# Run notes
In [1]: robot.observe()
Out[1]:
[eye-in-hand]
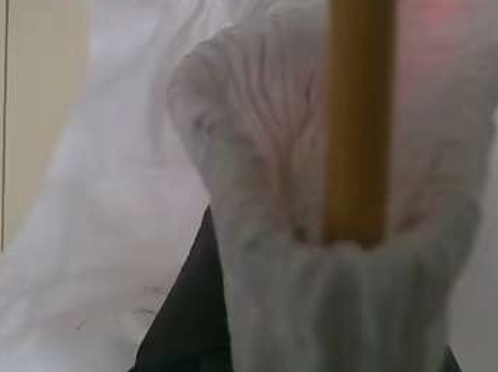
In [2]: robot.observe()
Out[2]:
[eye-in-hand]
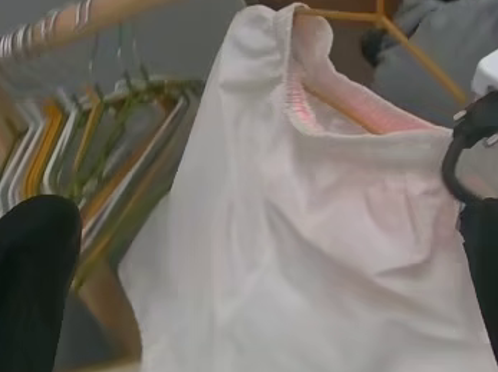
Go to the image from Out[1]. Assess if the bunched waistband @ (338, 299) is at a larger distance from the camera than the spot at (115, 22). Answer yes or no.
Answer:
No.
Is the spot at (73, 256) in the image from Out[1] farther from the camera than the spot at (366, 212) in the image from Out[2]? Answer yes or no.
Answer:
No.
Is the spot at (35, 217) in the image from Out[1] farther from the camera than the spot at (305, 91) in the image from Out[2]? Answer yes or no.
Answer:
No.
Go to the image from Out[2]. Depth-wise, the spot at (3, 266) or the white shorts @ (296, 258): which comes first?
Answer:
The spot at (3, 266).
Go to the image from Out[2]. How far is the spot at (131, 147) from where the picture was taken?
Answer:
About 0.455 metres.
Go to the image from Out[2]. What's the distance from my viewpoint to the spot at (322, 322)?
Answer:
About 0.373 metres.
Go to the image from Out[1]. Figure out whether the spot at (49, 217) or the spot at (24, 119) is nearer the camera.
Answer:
The spot at (49, 217).
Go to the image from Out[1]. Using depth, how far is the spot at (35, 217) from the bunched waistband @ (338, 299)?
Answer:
About 0.188 metres.
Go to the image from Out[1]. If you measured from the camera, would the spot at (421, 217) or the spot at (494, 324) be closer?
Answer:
The spot at (421, 217).
